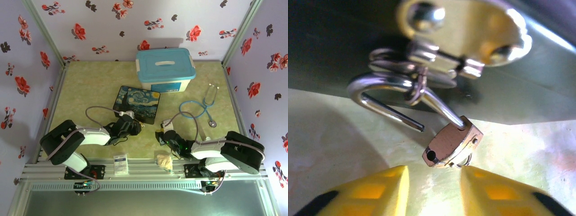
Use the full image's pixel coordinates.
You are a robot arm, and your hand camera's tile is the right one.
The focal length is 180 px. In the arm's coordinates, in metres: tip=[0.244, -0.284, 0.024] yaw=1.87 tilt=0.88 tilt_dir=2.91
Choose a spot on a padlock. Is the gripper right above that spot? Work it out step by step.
Padlock: pixel (452, 146)
Going straight down, the gripper lands at: (434, 163)
Gap right in the picture ≈ 0.005 m
Gap up in the picture ≈ 0.009 m
Picture right, in the arm's axes = (cos(yaw), sin(yaw)) = (cos(1.87), sin(1.87)) = (-0.295, 0.956)
Picture up, in the arm's axes = (-sin(yaw), cos(yaw)) = (-0.956, -0.295)
Move = gap right × picture right + gap up × picture up = 0.005 × (-0.295, 0.956) + 0.009 × (-0.956, -0.295) = (-0.010, 0.002) m
Target = tip + move = (0.244, -0.284) + (-0.010, 0.002) = (0.234, -0.282) m
Distance to move = √((-0.010)² + 0.002²) = 0.010 m
Lined up (within 0.02 m)? 0.010 < 0.02, so yes
